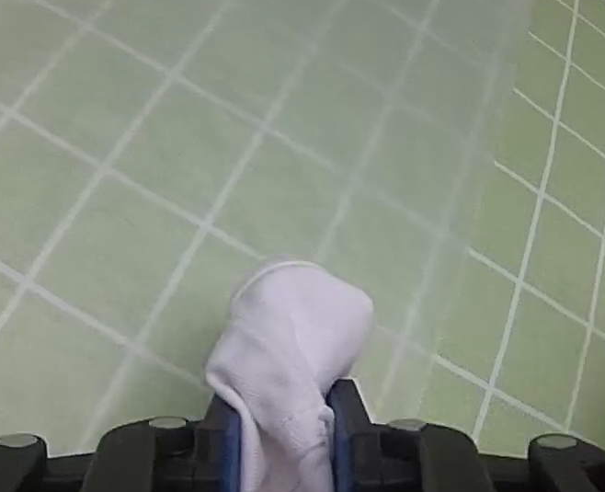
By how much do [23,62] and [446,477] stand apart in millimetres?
200

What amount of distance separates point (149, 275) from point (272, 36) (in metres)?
0.112

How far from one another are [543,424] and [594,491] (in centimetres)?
16.9

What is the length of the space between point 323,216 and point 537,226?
0.097 meters

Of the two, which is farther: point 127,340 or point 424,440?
point 127,340

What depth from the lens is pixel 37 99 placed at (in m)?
0.216

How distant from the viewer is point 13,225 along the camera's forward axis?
7.77 inches

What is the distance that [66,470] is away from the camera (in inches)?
3.68

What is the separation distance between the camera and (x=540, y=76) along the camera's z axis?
0.313m

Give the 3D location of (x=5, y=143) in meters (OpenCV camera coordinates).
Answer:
(-0.096, -0.033, 0.206)

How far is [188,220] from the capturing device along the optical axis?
0.720ft

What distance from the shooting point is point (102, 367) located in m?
0.192

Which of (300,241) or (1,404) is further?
(300,241)

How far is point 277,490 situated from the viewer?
0.131 meters

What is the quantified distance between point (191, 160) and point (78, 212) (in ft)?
0.142

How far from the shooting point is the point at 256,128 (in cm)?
24.2

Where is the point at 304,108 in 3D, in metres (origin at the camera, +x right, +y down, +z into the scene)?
(0.001, -0.051, 0.254)

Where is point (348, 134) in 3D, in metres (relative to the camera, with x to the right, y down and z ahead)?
(0.017, -0.042, 0.255)

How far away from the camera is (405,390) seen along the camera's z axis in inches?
8.78

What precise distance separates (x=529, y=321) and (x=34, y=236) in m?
0.180

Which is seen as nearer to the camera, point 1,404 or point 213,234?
point 1,404

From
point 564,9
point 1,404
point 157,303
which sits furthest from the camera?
point 564,9

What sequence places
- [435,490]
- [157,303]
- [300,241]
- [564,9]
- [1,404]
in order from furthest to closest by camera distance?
[564,9]
[300,241]
[157,303]
[1,404]
[435,490]
